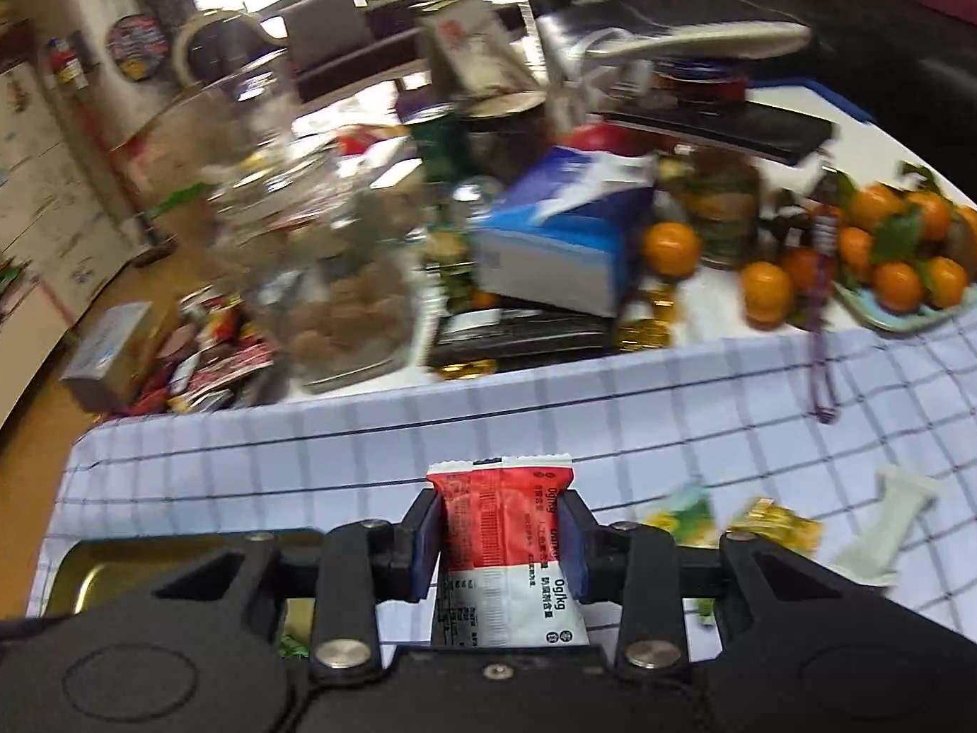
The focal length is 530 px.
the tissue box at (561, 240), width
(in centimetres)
I'd say 11.1 centimetres.
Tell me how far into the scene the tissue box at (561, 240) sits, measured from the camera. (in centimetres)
The camera is 34.0 centimetres from the tissue box at (561, 240).
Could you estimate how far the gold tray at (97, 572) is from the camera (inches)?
Its depth is about 13.2 inches.
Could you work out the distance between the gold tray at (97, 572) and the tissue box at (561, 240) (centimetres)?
Estimated: 47.1 centimetres.
